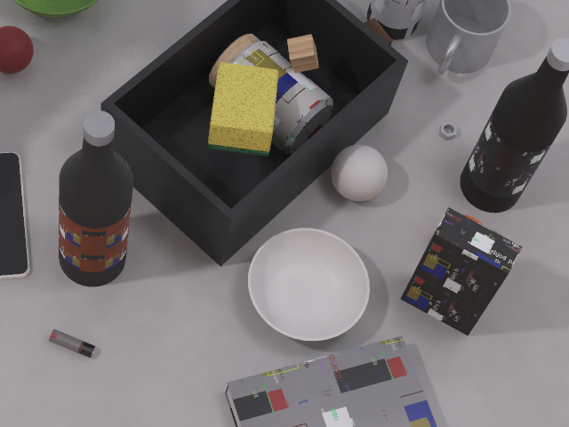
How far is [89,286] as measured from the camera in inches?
65.75

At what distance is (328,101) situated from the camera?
1.73m

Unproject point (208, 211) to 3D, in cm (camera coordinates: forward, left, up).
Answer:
(162.5, 8.3, 0.2)

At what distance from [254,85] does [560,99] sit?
338 millimetres

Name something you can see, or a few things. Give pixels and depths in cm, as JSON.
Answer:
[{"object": "block", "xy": [302, 53], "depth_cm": 171.1}, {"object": "battery", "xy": [72, 343], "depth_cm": 162.2}]

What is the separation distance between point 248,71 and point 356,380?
368 mm

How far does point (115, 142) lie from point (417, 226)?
1.218 feet

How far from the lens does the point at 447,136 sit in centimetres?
181.2

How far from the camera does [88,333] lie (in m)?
1.65

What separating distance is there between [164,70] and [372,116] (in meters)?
0.26

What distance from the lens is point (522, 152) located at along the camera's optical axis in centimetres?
165.2

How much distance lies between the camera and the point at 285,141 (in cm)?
172.2

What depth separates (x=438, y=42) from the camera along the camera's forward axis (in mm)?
1841

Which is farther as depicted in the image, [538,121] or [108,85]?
[108,85]

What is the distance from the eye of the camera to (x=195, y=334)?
166.2cm

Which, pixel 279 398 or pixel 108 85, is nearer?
pixel 279 398

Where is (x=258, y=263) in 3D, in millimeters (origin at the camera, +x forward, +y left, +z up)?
(1679, 30, -57)

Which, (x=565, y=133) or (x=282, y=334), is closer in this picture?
(x=282, y=334)
